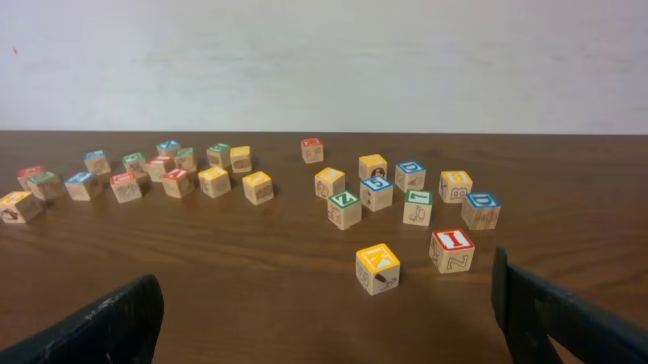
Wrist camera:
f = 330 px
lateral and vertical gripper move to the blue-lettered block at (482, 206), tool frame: 0.17 metres to the right / 0.10 metres down
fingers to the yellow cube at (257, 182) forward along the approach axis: 0.31 metres
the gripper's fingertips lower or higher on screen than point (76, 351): higher
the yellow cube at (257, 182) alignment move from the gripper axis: 0.08 metres to the left / 0.11 metres down
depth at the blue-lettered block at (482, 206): 0.36 metres
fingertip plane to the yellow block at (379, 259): 0.17 metres
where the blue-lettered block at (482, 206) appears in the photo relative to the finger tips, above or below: above
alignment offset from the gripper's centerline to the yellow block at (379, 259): 0.05 metres to the right / 0.12 metres down
